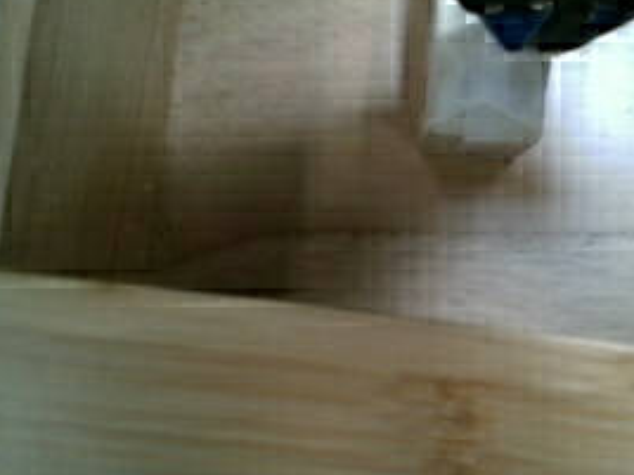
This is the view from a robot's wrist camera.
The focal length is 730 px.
From where the picture was taken, pixel column 289, row 53 is about 0.221 m away.
In terms of distance to the camera, between pixel column 412, row 133 and pixel column 403, row 388 the larger belongs to pixel column 412, row 133.
When pixel column 308, row 239 and pixel column 39, row 459 are compared by distance to the camera, the closer is pixel column 39, row 459.
Pixel column 353, row 55 lies at roughly 0.219 m from the camera.
Along the camera's viewing axis, pixel column 121, row 417 is 0.120 m out.
The 3D distance between pixel column 412, row 133 and pixel column 353, row 55 comes to 0.030 m.
